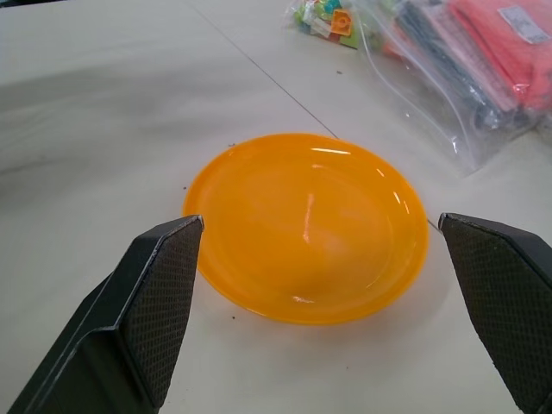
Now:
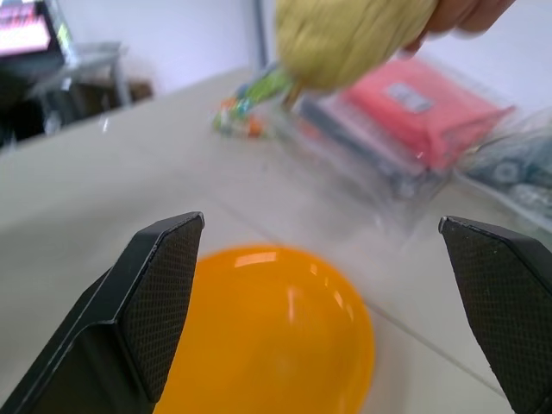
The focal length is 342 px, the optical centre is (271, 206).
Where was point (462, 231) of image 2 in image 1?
on the gripper
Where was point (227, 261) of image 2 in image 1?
[292, 142]
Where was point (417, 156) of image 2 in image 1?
[514, 90]
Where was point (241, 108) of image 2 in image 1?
[330, 4]
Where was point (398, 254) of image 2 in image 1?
[465, 180]
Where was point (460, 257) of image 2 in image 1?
on the gripper
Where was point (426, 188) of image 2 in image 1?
[509, 128]
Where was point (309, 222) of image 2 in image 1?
[378, 130]
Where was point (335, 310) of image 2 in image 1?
[392, 209]
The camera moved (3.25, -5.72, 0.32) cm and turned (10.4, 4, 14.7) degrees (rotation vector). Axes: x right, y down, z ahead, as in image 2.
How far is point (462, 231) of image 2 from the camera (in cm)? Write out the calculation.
In image 1: it moves with the camera, so can't triangulate
Depth ≈ 9.0 cm
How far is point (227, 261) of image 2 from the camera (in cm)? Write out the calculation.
In image 1: (292, 142)
Lens distortion: small
Without the rotation = (292, 142) rotated by (-10.4, -4, -14.7) degrees = (259, 204)
Parallax in y = 204 − 261 = -57 px
Pixels from centre = 204 − 206 = -2 px
Depth = (focal length × move down − pixels from centre × move ahead) / parallax = (342 × (-5.72) − (-2) × 0.32) / (-57) = (-1956.24 − (-0.64)) / (-57) = -1955.6 / (-57) = 34.3 cm
